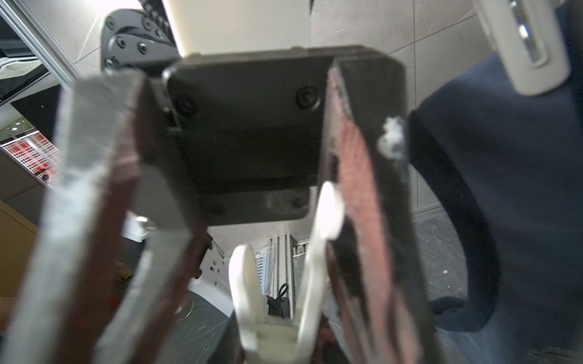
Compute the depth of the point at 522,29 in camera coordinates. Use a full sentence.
The z-distance from the camera to the point at 522,29 is 7.1 cm.
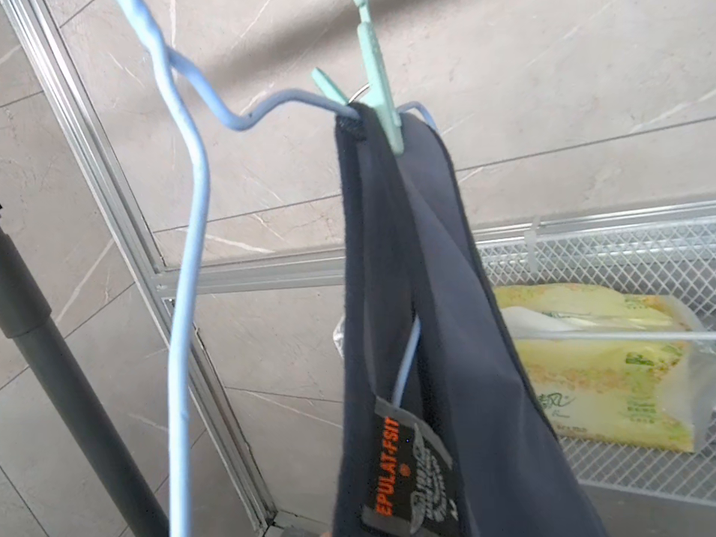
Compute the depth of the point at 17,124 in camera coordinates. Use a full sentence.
The z-distance from the camera to the point at 17,124 is 51.6 cm.
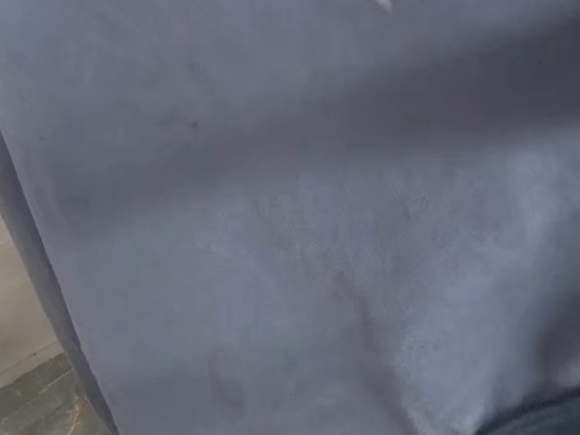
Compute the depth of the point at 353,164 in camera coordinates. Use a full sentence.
The z-distance from the camera to the point at 353,164 is 10.4 cm.
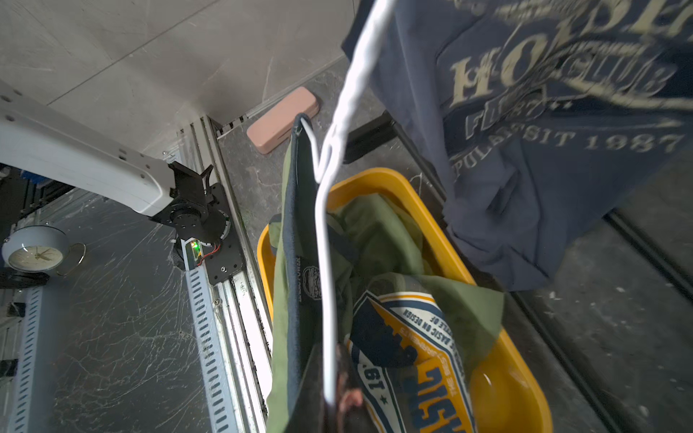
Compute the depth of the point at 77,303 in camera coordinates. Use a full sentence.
The z-distance from the camera to the point at 77,303 is 49.5 cm.
